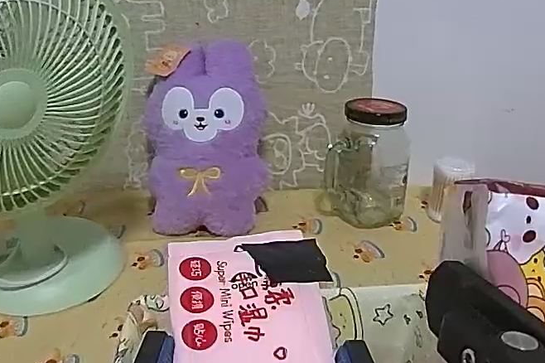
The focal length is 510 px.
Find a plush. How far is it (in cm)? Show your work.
Location: (202, 113)
Endpoints: (150, 140), (260, 136)
Size in the image = √((260 − 150)² + (140 − 136)²) = 110 px
Actual size ≈ 12.5 cm
Depth = focal length × actual size ÷ size in the image = 510 × 12.5 ÷ 110 = 58.0 cm
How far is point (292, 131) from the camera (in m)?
0.66
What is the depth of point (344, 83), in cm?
63.6
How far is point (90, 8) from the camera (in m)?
0.36
